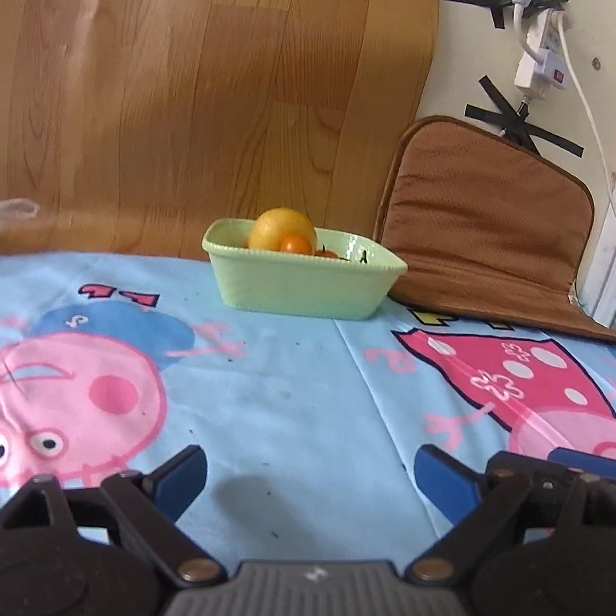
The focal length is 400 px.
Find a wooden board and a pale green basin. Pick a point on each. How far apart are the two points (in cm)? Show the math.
Wooden board: pixel (168, 117), depth ≈ 36.9 cm
Pale green basin: pixel (306, 284), depth ≈ 29.9 cm
Gap in the image plane ≈ 27.3 cm
Depth gap = 36.9 - 29.9 = 7.0 cm
Straight-line distance = √(gap in the image plane² + depth gap²) = √(27.3² + 7.0²) = 28.2 cm
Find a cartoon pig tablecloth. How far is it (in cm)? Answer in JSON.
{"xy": [285, 387], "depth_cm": 22.8}
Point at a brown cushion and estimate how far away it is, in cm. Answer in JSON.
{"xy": [487, 228], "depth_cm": 49.0}
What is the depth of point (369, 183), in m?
0.460
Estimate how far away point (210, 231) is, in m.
0.334
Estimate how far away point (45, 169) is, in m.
0.371
